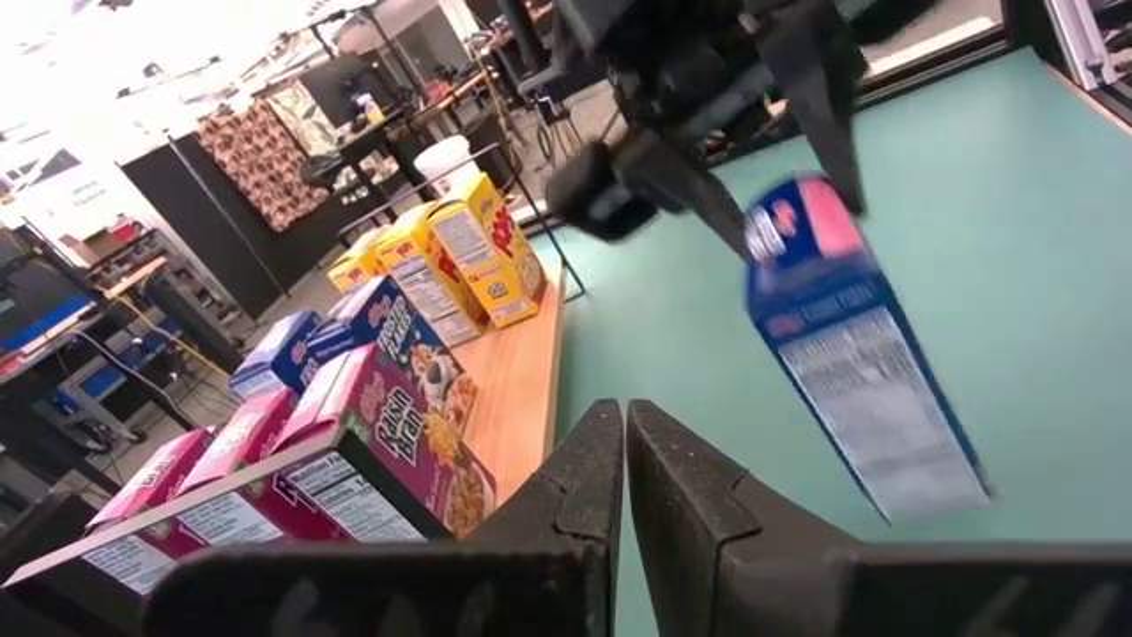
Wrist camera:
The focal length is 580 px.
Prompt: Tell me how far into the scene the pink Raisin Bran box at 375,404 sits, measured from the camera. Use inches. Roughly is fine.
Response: 11

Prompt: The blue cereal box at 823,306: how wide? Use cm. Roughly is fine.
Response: 4

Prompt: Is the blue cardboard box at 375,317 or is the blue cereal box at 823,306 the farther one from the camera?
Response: blue cardboard box

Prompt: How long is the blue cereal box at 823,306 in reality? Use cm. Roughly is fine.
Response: 13

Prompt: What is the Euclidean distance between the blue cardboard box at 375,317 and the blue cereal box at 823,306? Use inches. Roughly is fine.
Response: 12

